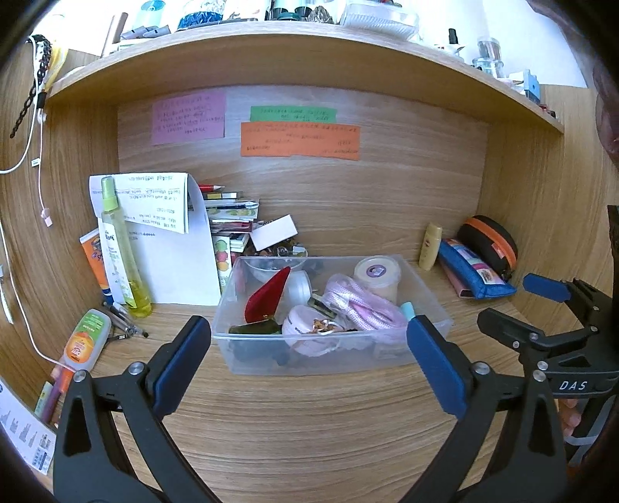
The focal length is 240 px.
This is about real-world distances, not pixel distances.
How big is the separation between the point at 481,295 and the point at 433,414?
0.754ft

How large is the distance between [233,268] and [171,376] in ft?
0.838

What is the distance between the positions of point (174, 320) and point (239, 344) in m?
0.168

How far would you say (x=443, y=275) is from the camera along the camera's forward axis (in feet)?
1.479

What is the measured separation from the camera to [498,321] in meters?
0.111

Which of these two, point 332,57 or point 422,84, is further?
point 422,84

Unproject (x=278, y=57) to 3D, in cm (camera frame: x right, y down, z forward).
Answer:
(-4.0, -24.1, 22.4)

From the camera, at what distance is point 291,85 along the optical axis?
328 mm

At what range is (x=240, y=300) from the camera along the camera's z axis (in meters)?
0.331

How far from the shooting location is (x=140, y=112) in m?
0.301

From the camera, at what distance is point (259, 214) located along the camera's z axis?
426 millimetres

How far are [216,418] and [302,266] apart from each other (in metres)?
0.239

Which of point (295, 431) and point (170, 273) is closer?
point (295, 431)

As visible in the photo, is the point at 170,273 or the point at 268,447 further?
the point at 170,273

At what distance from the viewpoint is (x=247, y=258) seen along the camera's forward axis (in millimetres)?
344

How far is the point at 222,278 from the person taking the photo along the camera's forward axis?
34.2cm

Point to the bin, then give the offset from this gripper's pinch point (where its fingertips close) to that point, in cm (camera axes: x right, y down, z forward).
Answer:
[423, 289], offset (14.7, 1.7, 15.1)

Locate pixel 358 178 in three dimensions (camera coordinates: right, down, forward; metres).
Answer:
(0.089, -0.132, 0.417)
